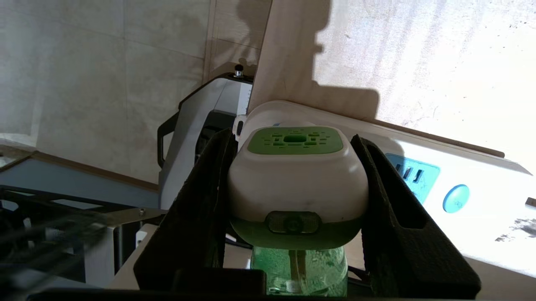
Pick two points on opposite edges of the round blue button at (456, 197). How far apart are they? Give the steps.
Actual span: about 2.0 cm
Opposite edges: (444, 210), (468, 187)
Span in the image = sqrt((468 - 444)^2 + (210 - 187)^2) = 33 px
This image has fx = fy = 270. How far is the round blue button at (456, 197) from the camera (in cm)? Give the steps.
Depth = focal length * actual span / span in the image = 270 * 2.0 / 33 = 16.4 cm
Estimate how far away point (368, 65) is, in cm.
17.1
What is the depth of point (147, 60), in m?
1.077
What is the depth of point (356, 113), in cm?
18.3
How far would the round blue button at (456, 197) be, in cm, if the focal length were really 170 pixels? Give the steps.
Depth = focal length * actual span / span in the image = 170 * 2.0 / 33 = 10.3 cm
